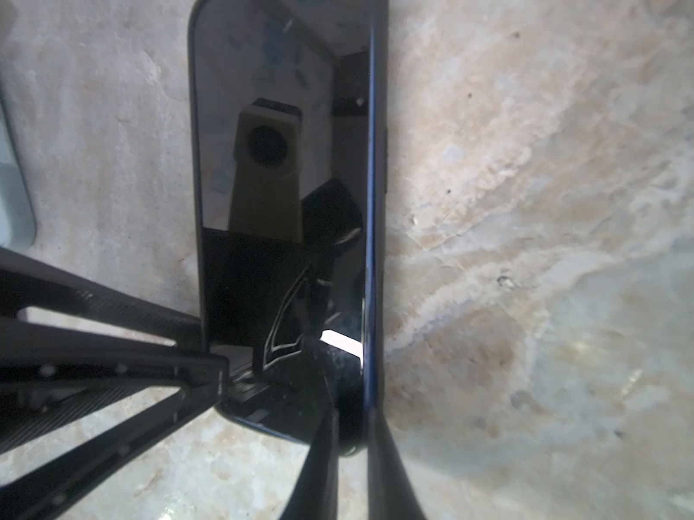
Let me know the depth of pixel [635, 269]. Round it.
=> I'd say 3 in.
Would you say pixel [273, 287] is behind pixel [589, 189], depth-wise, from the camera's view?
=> yes
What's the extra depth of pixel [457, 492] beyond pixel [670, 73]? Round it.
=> Pixel [457, 492] is 1 in farther back.
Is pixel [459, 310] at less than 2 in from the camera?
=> no
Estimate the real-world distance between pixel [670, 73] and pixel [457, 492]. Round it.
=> About 5 in, straight-line.
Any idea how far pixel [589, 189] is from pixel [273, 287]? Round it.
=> Straight line: 4 in.
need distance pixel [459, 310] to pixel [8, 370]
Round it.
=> approx 5 in
